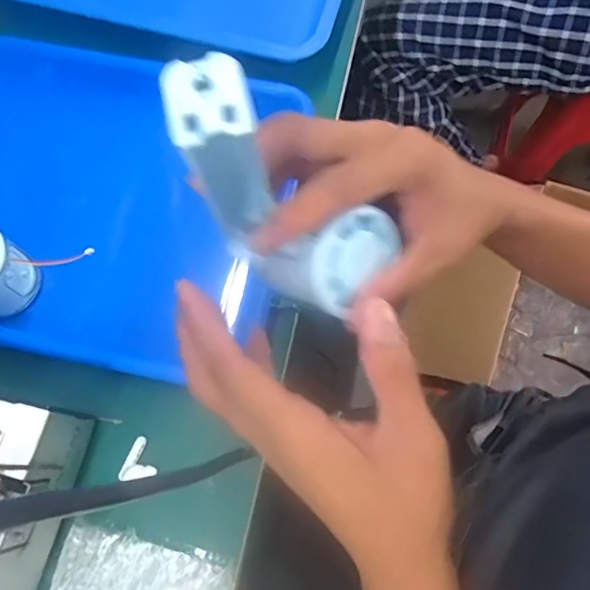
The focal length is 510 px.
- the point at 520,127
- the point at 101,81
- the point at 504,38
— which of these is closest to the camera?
the point at 101,81

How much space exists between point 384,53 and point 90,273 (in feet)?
2.04

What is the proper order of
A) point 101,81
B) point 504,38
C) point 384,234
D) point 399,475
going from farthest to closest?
1. point 504,38
2. point 101,81
3. point 384,234
4. point 399,475

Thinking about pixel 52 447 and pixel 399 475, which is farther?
pixel 52 447

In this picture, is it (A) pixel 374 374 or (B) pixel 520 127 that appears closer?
(A) pixel 374 374

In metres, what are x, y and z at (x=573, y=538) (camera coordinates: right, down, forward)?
(0.166, 0.145, 0.305)

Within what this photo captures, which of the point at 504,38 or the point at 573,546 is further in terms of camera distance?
the point at 504,38

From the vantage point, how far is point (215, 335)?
23.6 cm

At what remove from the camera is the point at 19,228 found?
0.44 m

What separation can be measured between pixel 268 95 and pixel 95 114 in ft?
0.50

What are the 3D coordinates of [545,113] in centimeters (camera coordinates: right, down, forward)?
(43.1, -31.3, 88.1)

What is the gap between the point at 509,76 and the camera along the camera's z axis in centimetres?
78.5

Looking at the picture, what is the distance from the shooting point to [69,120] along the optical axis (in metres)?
0.44

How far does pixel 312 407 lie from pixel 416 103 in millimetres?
766

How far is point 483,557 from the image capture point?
376mm

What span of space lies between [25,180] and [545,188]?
77.1 centimetres

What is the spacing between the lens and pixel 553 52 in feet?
2.37

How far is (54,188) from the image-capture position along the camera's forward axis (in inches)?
17.43

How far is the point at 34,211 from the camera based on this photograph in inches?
17.34

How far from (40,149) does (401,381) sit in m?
0.39

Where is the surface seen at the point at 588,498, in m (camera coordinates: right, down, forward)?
(0.177, 0.123, 0.308)

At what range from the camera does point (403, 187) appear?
253 mm

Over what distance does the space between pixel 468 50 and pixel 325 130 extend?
2.104 feet
